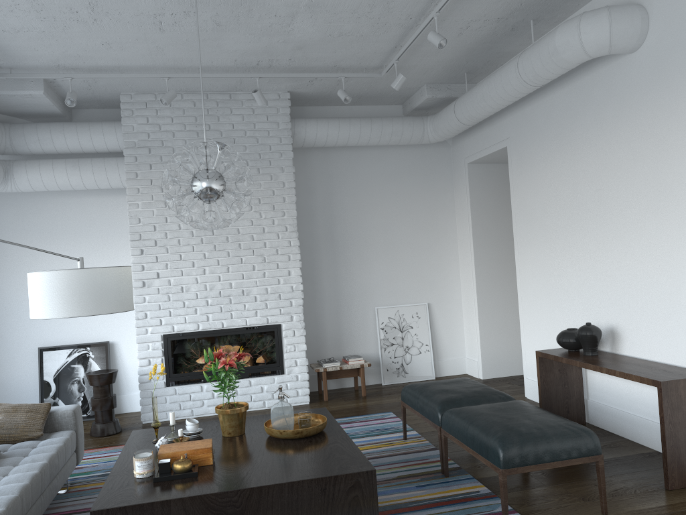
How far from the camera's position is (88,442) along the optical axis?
206 inches

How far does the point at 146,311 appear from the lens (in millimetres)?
5790

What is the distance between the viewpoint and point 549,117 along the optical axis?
5047mm

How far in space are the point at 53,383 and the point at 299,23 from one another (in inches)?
170

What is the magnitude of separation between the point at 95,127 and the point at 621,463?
535cm

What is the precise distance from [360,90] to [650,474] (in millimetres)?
4423

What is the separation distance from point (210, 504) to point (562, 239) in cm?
356

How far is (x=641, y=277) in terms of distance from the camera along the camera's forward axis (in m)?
4.08

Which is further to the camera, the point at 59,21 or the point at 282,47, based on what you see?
the point at 282,47

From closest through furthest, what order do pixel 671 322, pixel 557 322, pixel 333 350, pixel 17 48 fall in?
pixel 671 322, pixel 17 48, pixel 557 322, pixel 333 350

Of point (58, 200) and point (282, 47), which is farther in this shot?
point (58, 200)

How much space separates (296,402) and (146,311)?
1746 millimetres

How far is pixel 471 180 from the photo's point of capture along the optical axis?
6.73 m

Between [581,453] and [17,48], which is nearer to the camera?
[581,453]

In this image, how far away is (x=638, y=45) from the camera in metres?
3.93

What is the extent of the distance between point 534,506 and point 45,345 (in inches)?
198

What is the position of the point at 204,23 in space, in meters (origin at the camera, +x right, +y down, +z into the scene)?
(-1.01, -1.70, 4.33)

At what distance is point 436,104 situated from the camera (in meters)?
6.56

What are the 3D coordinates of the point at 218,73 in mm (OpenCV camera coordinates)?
(-1105, -1636, 5284)

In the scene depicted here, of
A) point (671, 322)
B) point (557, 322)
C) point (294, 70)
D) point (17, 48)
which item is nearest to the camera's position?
point (671, 322)

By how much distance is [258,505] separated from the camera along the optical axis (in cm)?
276

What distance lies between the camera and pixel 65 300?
2.46 m

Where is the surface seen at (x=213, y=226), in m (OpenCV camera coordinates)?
(-0.80, -0.19, 3.66)
